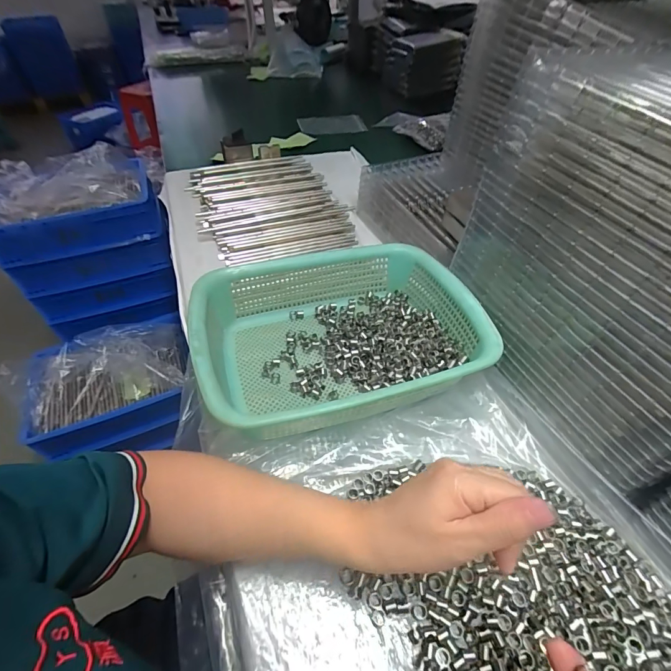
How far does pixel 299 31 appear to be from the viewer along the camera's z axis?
1.241m

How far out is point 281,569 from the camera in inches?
11.68

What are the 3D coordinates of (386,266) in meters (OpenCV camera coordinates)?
(0.068, -0.092, 0.495)

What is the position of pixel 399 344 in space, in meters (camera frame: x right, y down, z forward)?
(0.074, 0.010, 0.423)

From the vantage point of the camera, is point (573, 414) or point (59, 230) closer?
point (573, 414)

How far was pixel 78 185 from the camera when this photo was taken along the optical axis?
0.939 metres

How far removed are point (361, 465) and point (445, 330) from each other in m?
0.190

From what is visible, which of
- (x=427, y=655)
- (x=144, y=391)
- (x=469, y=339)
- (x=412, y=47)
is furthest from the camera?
(x=412, y=47)

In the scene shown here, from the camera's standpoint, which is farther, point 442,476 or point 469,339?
point 469,339

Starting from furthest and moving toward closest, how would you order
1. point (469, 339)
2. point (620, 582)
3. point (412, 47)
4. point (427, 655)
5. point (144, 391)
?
point (412, 47)
point (144, 391)
point (469, 339)
point (620, 582)
point (427, 655)

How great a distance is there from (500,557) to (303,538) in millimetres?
122

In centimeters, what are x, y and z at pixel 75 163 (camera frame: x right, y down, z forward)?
(-70.0, -46.2, 99.3)

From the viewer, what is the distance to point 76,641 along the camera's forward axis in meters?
0.202

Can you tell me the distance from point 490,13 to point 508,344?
1.529ft

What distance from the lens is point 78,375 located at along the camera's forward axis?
0.939m

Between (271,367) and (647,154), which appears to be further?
(271,367)

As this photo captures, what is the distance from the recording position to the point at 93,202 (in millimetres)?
942

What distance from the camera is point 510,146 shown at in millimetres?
335

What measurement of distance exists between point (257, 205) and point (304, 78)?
3.001 ft

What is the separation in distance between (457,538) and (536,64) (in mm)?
353

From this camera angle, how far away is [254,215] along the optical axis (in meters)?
0.615

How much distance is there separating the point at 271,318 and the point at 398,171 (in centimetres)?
36.3

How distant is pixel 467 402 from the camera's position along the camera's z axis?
0.407 m
